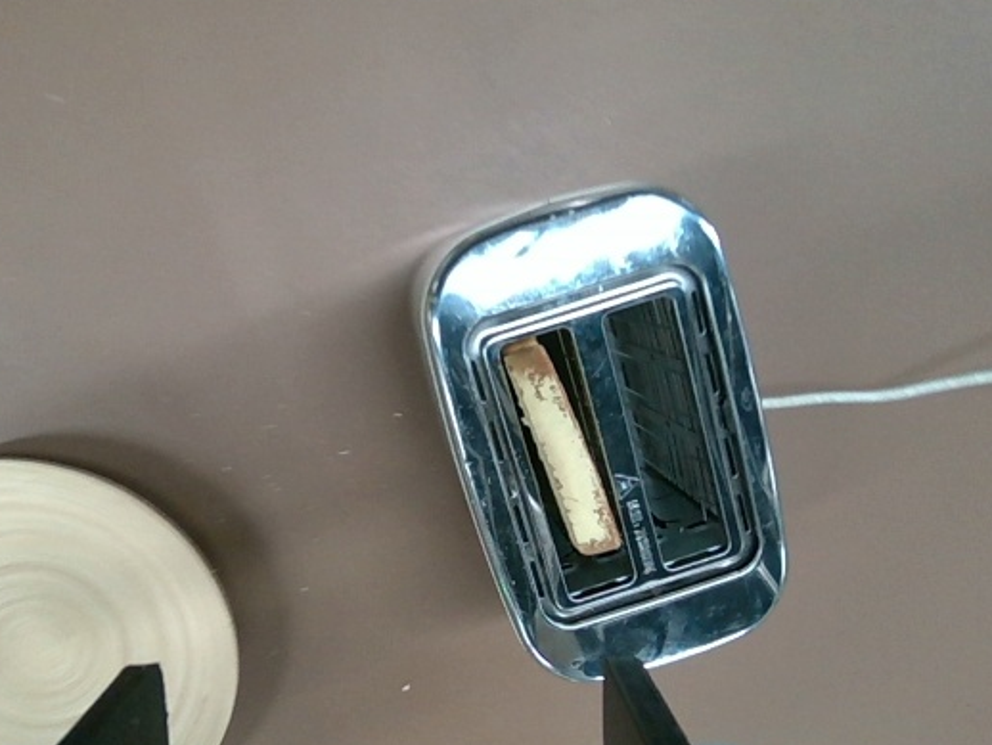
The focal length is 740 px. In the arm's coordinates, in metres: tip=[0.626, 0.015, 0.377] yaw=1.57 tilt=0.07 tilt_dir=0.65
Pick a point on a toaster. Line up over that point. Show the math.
Toaster: pixel (602, 286)
Going straight down, the gripper lands at: (392, 395)
Offset right in the picture ≈ 0.101 m
Offset up in the picture ≈ 0.080 m
Picture right, in the arm's axes = (cos(yaw), sin(yaw)) = (cos(1.57), sin(1.57)) = (0.001, 1.000)
Picture up, in the arm's axes = (-sin(yaw), cos(yaw)) = (-1.000, 0.001)
Move = offset right × picture right + offset up × picture up = 0.101 × (0.001, 1.000) + 0.080 × (-1.000, 0.001) = (-0.080, 0.101) m
Goal = tip + move = (0.626, 0.015) + (-0.080, 0.101) = (0.546, 0.116) m
Distance to move = √((-0.080)² + 0.101²) = 0.129 m
Lined up before the move (within 0.02 m)? 0.129 ≥ 0.02, so no
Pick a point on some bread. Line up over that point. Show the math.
Bread: pixel (563, 449)
Going straight down, the gripper lands at: (392, 395)
Offset right in the picture ≈ 0.085 m
Offset up in the picture ≈ 0.001 m
Picture right, in the arm's axes = (cos(yaw), sin(yaw)) = (cos(1.57), sin(1.57)) = (0.001, 1.000)
Picture up, in the arm's axes = (-sin(yaw), cos(yaw)) = (-1.000, 0.001)
Move = offset right × picture right + offset up × picture up = 0.085 × (0.001, 1.000) + 0.001 × (-1.000, 0.001) = (-0.001, 0.085) m
Goal = tip + move = (0.626, 0.015) + (-0.001, 0.085) = (0.625, 0.100) m
Distance to move = √((-0.001)² + 0.085²) = 0.085 m
Lined up before the move (within 0.02 m)? 0.085 ≥ 0.02, so no
